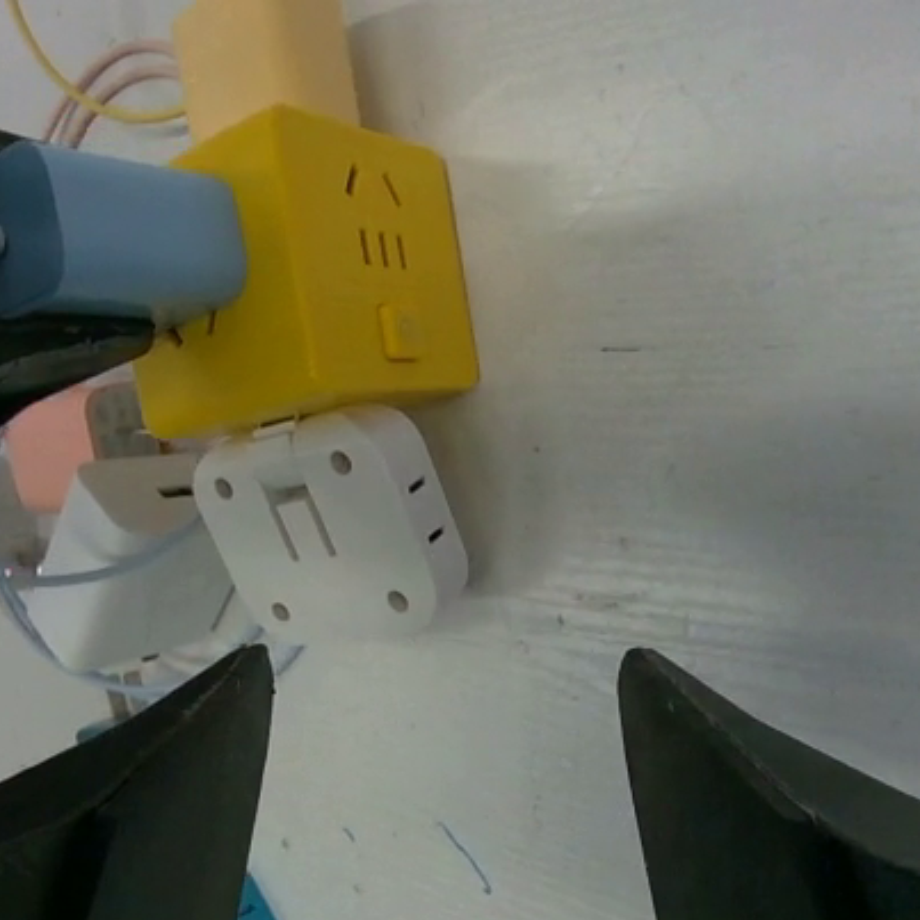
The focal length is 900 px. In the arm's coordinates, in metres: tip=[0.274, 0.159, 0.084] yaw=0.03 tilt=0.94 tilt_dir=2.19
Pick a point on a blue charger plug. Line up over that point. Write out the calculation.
Blue charger plug: at (110, 238)
Going straight down, the gripper lands at: (642, 602)
Gap right in the picture ≈ -0.058 m
Gap up in the picture ≈ 0.073 m
Picture right, in the arm's axes = (cos(yaw), sin(yaw)) = (cos(0.03), sin(0.03)) = (1.000, 0.030)
Picture up, in the arm's axes = (-sin(yaw), cos(yaw)) = (-0.030, 1.000)
Move = gap right × picture right + gap up × picture up = -0.058 × (1.000, 0.030) + 0.073 × (-0.030, 1.000) = (-0.060, 0.071) m
Target = tip + move = (0.274, 0.159) + (-0.060, 0.071) = (0.214, 0.230) m
Length of the move = √((-0.060)² + 0.071²) = 0.093 m
Lined up already (within 0.02 m)? 0.093 ≥ 0.02, so no
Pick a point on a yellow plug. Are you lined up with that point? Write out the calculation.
Yellow plug: at (247, 55)
Going straight down, the gripper lands at: (642, 602)
Gap right in the picture ≈ -0.081 m
Gap up in the picture ≈ 0.124 m
Picture right, in the arm's axes = (cos(yaw), sin(yaw)) = (cos(0.03), sin(0.03)) = (1.000, 0.030)
Picture up, in the arm's axes = (-sin(yaw), cos(yaw)) = (-0.030, 1.000)
Move = gap right × picture right + gap up × picture up = -0.081 × (1.000, 0.030) + 0.124 × (-0.030, 1.000) = (-0.085, 0.122) m
Target = tip + move = (0.274, 0.159) + (-0.085, 0.122) = (0.189, 0.281) m
Length of the move = √((-0.085)² + 0.122²) = 0.149 m
Lined up (within 0.02 m)? 0.149 ≥ 0.02, so no
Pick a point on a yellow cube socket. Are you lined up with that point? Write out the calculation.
Yellow cube socket: at (350, 313)
Going straight down, the gripper lands at: (642, 602)
Gap right in the picture ≈ -0.046 m
Gap up in the picture ≈ 0.063 m
Picture right, in the arm's axes = (cos(yaw), sin(yaw)) = (cos(0.03), sin(0.03)) = (1.000, 0.030)
Picture up, in the arm's axes = (-sin(yaw), cos(yaw)) = (-0.030, 1.000)
Move = gap right × picture right + gap up × picture up = -0.046 × (1.000, 0.030) + 0.063 × (-0.030, 1.000) = (-0.048, 0.062) m
Target = tip + move = (0.274, 0.159) + (-0.048, 0.062) = (0.226, 0.221) m
Length of the move = √((-0.048)² + 0.062²) = 0.078 m
Lined up (within 0.02 m)? 0.078 ≥ 0.02, so no
